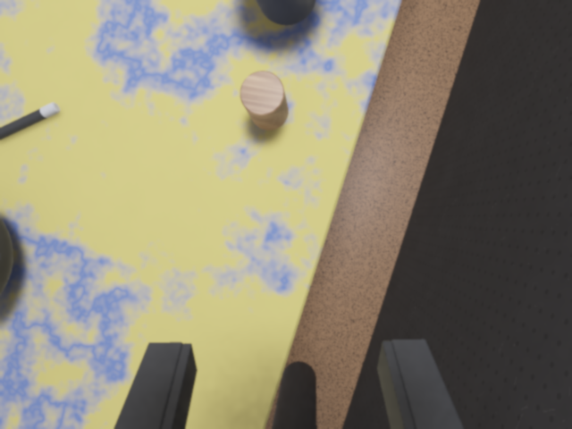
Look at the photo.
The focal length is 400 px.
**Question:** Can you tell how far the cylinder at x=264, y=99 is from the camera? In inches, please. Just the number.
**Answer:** 11.2

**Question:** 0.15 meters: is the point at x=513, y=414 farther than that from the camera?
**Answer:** Yes

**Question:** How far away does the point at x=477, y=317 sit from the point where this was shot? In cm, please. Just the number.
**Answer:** 50.1

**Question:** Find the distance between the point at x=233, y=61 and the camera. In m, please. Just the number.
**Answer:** 0.337

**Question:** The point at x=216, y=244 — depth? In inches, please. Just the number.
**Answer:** 13.3

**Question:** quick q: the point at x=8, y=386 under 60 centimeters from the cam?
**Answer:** Yes

